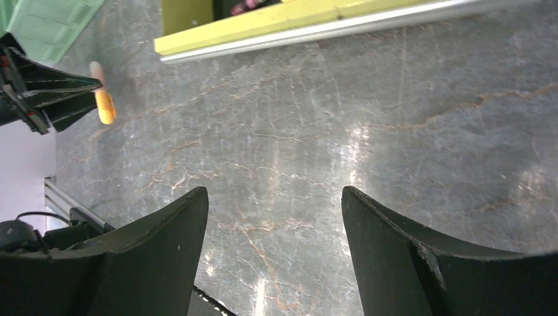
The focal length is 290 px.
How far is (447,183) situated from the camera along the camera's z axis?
0.563 ft

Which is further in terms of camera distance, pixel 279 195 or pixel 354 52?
pixel 279 195

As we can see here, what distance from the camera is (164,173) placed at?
0.37 metres

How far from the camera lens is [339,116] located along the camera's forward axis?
212 mm

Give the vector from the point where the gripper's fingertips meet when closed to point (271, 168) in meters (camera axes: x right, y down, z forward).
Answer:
(-0.004, -0.008, 0.107)

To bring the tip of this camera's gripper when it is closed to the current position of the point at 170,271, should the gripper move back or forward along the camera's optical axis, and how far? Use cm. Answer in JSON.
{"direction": "back", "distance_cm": 5.4}

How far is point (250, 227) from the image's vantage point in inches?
10.88

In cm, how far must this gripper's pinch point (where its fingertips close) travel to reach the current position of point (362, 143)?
8.6

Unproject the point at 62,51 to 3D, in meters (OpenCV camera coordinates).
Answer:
(-0.423, -0.213, 0.555)

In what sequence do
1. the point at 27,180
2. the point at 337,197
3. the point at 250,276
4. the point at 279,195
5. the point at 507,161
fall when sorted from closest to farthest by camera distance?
the point at 507,161
the point at 337,197
the point at 279,195
the point at 250,276
the point at 27,180

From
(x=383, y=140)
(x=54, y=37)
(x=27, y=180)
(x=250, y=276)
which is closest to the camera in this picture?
(x=383, y=140)

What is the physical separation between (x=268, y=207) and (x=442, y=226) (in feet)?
0.46

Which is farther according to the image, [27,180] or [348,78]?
[27,180]

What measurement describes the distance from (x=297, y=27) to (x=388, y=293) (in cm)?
13.6

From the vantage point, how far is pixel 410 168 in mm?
184

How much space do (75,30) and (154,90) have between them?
0.28m

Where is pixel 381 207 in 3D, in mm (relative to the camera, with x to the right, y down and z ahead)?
(40, 19, 109)

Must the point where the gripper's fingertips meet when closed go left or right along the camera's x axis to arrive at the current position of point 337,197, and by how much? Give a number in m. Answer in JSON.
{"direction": "right", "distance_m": 0.047}

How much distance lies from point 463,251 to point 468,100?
5.17 inches

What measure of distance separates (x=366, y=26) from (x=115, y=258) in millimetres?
140

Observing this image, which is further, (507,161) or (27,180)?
(27,180)

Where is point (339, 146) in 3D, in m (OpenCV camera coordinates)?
(0.047, -0.009, 0.214)

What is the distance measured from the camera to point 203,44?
0.20 metres

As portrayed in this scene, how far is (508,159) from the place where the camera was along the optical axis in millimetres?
153

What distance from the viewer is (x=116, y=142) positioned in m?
0.45

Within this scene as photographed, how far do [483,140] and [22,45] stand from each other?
71.0cm

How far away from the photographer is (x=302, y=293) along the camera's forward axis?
9.59 inches
